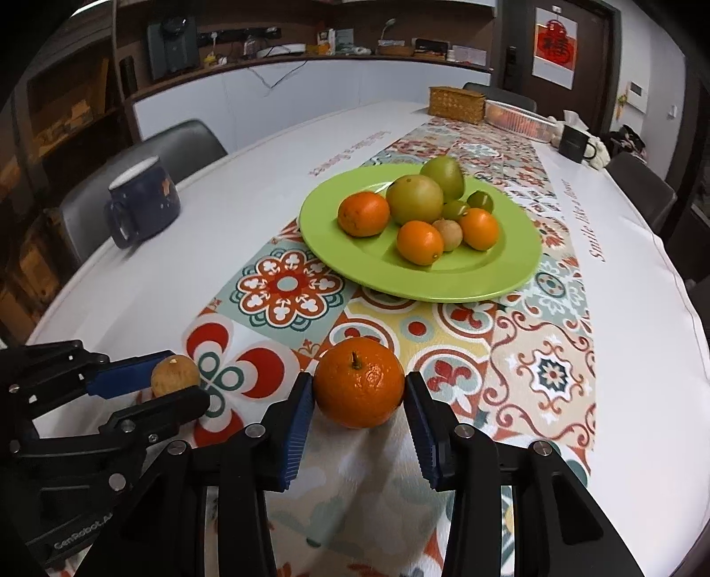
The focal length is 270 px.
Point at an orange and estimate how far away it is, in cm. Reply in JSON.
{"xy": [358, 379], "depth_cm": 10.0}
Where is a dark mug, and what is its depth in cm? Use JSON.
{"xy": [144, 203], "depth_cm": 22.8}
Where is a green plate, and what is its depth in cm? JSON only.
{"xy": [464, 275], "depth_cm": 18.4}
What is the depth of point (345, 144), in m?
0.43
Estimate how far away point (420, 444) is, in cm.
8.3
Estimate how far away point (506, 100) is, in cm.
82.9
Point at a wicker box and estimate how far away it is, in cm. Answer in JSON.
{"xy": [447, 103], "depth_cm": 60.5}
